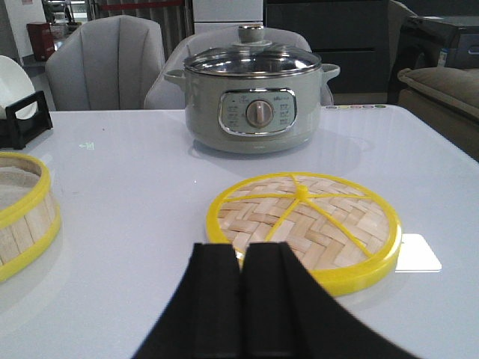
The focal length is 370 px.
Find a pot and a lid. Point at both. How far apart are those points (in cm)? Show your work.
Pot: at (253, 90), depth ≈ 55.0 cm
Lid: at (340, 228), depth ≈ 38.2 cm
Offset in the image plane ≈ 19.8 cm
Depth offset = 55.0 − 38.2 = 16.8 cm
Distance = √(offset in the image plane² + depth offset²) = √(19.8² + 16.8²) = 26.0 cm
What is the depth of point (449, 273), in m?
0.37
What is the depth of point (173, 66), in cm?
98.0
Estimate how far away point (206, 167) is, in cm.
59.3
